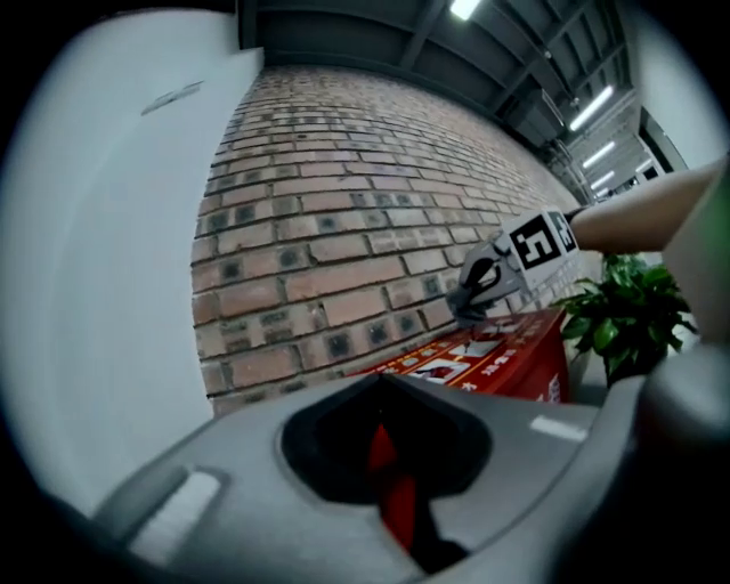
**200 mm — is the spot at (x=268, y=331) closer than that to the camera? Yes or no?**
No.

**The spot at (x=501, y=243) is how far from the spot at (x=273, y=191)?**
440 mm.

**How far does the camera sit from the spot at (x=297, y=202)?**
331 mm.

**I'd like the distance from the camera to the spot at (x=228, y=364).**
219 mm.

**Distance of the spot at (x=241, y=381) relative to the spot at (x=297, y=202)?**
357 mm.

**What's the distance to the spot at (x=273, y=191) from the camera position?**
322 mm.

